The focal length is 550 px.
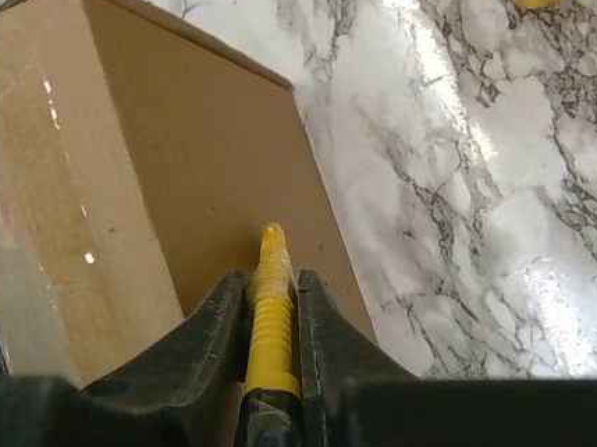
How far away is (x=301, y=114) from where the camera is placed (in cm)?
32.1

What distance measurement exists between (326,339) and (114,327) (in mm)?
79

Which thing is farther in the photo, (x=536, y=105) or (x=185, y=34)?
(x=536, y=105)

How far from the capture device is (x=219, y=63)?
223 mm

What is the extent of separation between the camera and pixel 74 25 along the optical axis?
14.6cm

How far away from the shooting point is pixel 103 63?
14.6 cm

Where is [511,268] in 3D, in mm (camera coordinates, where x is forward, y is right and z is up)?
(291, 113, -24)

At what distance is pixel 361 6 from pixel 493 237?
148 millimetres

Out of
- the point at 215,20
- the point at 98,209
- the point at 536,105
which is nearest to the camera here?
the point at 98,209

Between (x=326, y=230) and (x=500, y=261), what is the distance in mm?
94

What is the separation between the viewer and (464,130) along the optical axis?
294mm

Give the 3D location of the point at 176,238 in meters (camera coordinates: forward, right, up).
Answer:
(0.152, -0.034, -0.004)

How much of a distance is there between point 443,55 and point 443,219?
89 mm

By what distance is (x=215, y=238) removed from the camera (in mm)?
173

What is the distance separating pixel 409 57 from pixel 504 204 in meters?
0.10

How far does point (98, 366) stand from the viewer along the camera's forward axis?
0.506ft

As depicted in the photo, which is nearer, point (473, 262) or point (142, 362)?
point (142, 362)

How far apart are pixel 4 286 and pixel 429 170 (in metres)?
0.22

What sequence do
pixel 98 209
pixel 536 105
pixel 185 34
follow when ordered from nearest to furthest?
1. pixel 98 209
2. pixel 185 34
3. pixel 536 105

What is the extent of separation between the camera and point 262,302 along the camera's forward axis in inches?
4.83

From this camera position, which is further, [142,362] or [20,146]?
[20,146]

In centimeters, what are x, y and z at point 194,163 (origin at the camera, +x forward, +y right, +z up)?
(17.6, -3.4, 1.9)

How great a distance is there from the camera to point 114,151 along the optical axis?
146 millimetres
